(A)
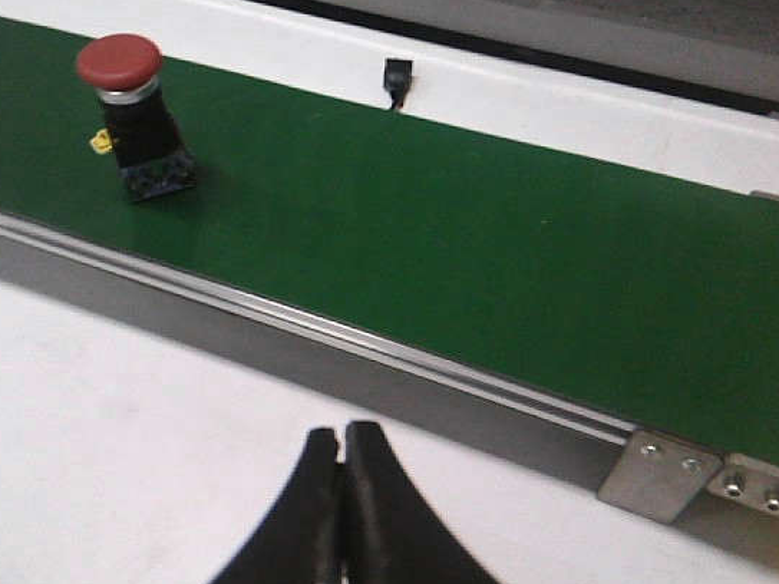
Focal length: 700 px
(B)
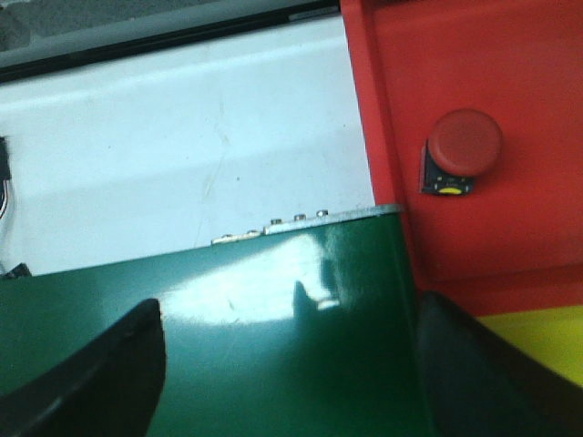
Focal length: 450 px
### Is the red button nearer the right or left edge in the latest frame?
Right

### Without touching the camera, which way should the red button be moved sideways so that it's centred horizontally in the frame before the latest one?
Right

